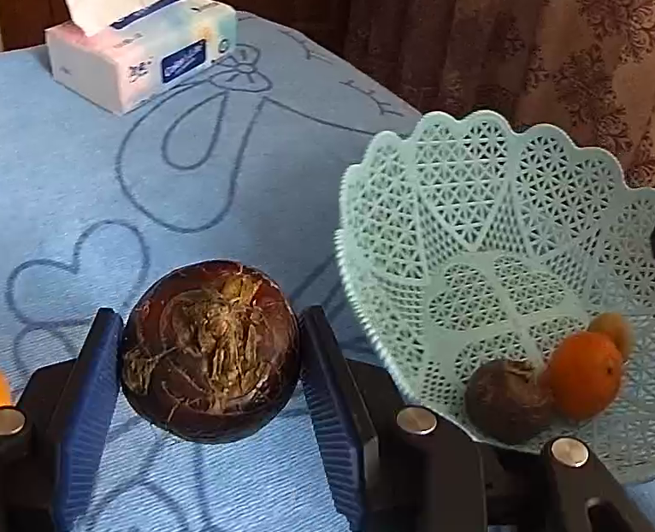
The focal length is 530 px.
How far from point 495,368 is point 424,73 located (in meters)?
0.73

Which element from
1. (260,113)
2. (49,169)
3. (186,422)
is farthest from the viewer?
(260,113)

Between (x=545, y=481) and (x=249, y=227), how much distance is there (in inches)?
8.90

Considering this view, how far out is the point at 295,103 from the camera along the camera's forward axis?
0.37 meters

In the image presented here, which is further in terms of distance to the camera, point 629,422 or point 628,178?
point 628,178

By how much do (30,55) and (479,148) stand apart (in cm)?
36.5

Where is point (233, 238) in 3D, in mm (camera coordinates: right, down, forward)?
(-48, -14, 270)

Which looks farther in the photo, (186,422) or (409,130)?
(409,130)

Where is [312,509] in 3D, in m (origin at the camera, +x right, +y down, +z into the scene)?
(-0.002, 0.092, 0.185)

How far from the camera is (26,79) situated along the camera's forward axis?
34.5 cm

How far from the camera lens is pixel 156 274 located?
0.805 feet

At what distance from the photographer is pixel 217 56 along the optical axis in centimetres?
38.6

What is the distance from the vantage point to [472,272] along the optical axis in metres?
0.28

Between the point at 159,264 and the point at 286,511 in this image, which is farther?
the point at 159,264

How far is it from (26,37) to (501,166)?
106.8cm

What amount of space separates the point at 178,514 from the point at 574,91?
0.86 m

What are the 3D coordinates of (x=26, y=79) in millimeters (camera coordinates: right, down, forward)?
(-233, -144, 345)

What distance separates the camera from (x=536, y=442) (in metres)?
0.21

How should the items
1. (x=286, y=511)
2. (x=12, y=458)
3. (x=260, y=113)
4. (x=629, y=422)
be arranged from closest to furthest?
(x=12, y=458), (x=286, y=511), (x=629, y=422), (x=260, y=113)

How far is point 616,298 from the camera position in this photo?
270mm

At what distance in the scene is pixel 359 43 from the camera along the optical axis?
974 mm

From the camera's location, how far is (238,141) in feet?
1.06

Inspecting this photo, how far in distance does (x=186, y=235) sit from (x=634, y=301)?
251 millimetres
